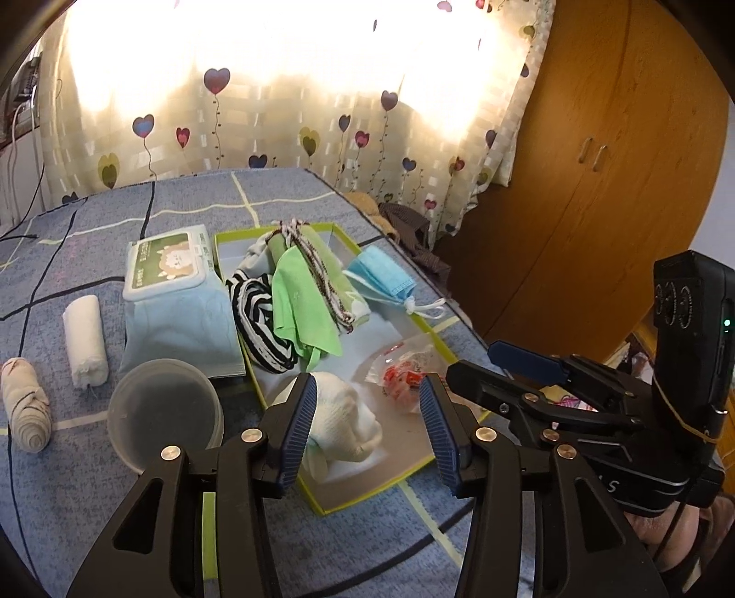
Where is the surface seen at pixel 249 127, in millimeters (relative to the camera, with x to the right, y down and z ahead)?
(-253, -395, 484)

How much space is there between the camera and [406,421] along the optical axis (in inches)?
8.18

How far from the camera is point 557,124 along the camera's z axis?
0.594m

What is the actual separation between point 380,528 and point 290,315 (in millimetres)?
166

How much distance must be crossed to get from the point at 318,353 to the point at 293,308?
0.129 feet

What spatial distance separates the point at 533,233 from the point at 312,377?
934mm

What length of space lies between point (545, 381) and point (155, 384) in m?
0.237

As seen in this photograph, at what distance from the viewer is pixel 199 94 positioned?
387mm

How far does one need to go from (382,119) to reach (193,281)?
0.743 m

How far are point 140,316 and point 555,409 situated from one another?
22.8 centimetres

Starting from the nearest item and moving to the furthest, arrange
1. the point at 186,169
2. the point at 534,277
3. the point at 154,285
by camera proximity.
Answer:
the point at 154,285 → the point at 186,169 → the point at 534,277

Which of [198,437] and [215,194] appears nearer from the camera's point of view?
[198,437]

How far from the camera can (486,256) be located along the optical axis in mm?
954

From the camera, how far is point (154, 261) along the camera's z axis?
6.55 inches

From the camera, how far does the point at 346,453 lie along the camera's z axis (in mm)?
146

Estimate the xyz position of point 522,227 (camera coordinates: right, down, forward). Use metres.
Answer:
(0.529, -0.275, 0.819)

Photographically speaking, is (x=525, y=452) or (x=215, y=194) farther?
(x=215, y=194)

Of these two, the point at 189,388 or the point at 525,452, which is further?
the point at 189,388

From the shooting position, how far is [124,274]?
22.4 centimetres

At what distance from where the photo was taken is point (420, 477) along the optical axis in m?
0.177

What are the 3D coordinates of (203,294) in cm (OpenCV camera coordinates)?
(-10.7, -1.0, 16.5)

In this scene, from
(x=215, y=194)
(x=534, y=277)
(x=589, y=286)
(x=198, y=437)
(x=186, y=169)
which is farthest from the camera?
(x=534, y=277)

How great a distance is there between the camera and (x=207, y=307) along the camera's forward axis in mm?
166
